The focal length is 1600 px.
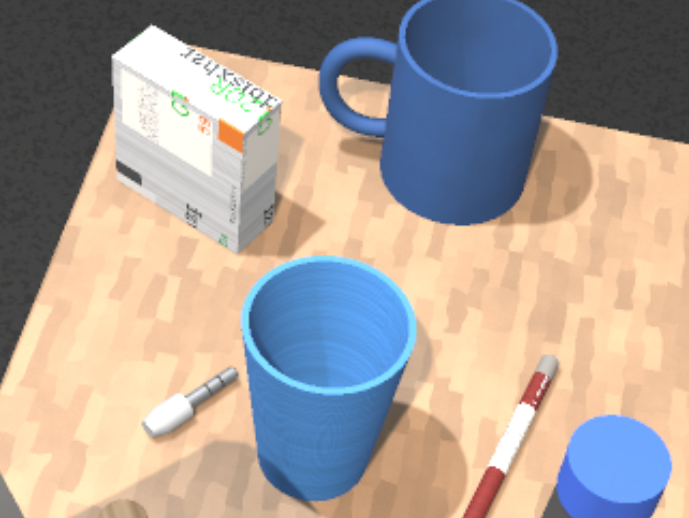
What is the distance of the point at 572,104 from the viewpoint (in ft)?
7.046

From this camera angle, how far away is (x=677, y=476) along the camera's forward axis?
73.0 centimetres

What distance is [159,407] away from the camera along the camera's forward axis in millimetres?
716

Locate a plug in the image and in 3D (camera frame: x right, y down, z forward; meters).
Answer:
(183, 405), at (-0.072, 0.066, 0.718)

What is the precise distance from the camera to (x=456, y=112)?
0.761 metres

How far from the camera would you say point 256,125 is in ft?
2.416
